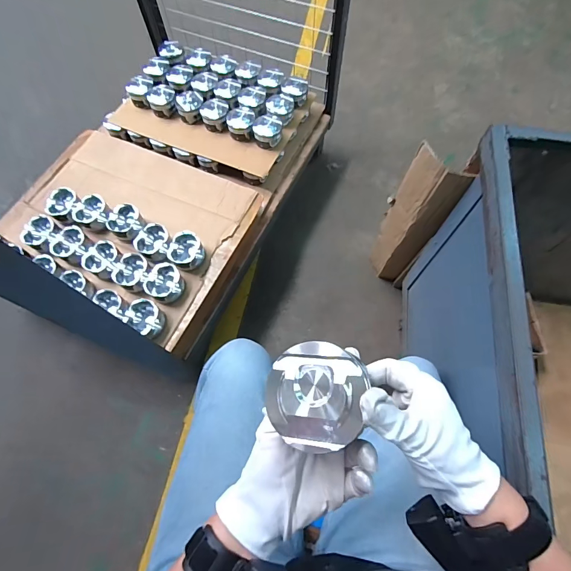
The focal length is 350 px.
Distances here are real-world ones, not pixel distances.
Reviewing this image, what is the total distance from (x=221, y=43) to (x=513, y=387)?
4.261 ft

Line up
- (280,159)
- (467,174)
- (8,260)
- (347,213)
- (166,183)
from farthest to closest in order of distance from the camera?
(347,213)
(280,159)
(166,183)
(467,174)
(8,260)

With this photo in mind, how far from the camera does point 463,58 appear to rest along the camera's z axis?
1573 mm

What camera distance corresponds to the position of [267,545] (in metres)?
0.296

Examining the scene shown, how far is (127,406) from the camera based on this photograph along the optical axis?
1.033 m

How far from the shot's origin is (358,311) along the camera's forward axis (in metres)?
1.117

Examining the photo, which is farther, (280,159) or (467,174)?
(280,159)

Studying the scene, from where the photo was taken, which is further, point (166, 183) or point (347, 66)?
point (347, 66)

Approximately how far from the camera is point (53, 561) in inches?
33.55

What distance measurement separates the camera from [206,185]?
999mm

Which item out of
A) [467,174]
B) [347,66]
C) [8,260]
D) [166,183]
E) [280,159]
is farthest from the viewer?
[347,66]

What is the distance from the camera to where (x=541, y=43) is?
153.3 centimetres

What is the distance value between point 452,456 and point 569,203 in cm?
55.9

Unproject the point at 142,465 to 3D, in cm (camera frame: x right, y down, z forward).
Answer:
(-41.0, 51.6, 100.9)

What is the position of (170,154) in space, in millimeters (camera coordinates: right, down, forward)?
(-365, -415, 1116)

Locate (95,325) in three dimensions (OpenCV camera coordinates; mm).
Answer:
(-281, 59, 518)

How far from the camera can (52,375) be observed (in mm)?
991

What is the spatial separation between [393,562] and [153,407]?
0.824 metres

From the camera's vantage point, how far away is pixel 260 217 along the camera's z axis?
3.353ft

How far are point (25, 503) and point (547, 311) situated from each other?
1370 mm

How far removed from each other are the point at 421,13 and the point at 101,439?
214.1 cm

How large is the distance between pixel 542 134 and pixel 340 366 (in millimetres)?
471

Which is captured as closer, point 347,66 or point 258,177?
point 258,177
